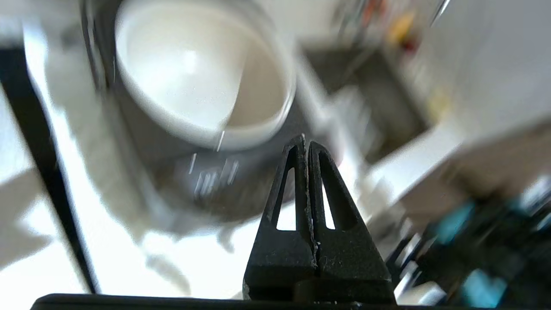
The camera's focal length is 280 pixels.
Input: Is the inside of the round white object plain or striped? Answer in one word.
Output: Plain
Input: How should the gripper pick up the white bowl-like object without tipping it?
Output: Grip the rim and keep it level
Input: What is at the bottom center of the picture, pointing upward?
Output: It is a black gripper with two tapered fingers that have cut-out openings.
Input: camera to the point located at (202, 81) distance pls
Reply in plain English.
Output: In camera coordinates, the point located at (202, 81) has a depth of 49.2 cm.
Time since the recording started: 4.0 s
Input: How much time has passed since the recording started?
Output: 4.0 seconds have passed since the recording started.
